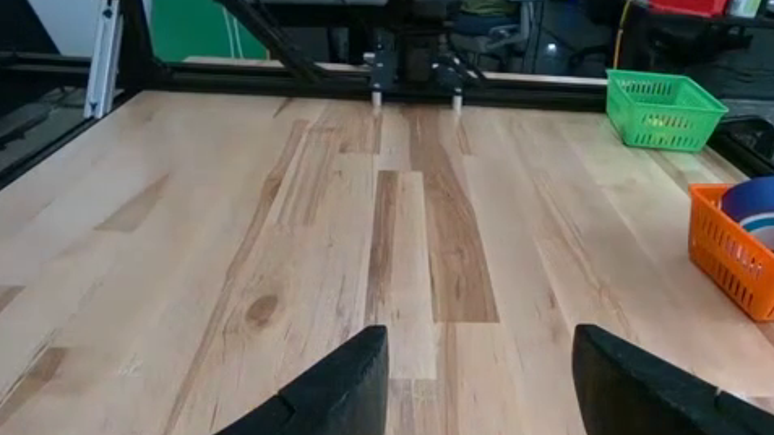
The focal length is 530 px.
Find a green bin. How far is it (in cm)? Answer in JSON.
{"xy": [664, 111], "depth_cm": 59.9}
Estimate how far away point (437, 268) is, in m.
0.389
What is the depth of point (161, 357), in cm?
29.6
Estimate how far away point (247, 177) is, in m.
0.493
